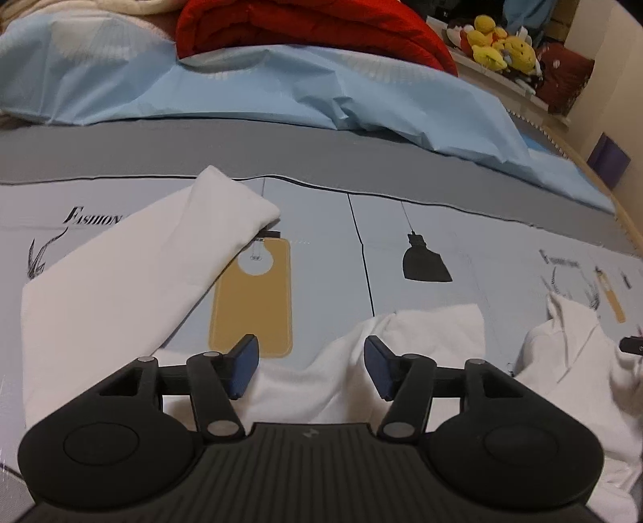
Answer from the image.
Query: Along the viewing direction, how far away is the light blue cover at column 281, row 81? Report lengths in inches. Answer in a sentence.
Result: The depth of the light blue cover at column 281, row 81 is 16.5 inches.
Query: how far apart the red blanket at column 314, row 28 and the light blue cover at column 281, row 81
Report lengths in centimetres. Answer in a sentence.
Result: Measured point to point, the red blanket at column 314, row 28 and the light blue cover at column 281, row 81 are 11.2 centimetres apart.
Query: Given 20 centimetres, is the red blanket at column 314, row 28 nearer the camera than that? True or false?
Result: False
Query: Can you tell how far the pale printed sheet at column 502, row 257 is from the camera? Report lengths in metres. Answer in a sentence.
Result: The range from the camera to the pale printed sheet at column 502, row 257 is 0.321 metres.
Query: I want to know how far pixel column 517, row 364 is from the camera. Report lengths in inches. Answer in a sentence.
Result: From where the picture was taken, pixel column 517, row 364 is about 9.0 inches away.
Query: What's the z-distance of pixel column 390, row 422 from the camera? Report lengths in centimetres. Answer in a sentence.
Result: The camera is separated from pixel column 390, row 422 by 6.3 centimetres.
